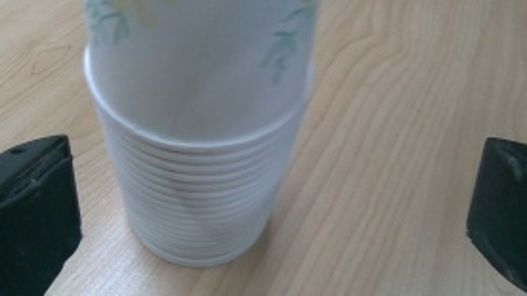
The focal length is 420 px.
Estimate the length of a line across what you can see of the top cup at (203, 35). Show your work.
True span ≈ 5.7 cm
Opposite edges: (88, 35), (312, 35)
Span in pixels = 312 - 88 = 224 px
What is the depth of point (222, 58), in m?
0.095
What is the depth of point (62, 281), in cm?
18.6
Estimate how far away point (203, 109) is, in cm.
10.6
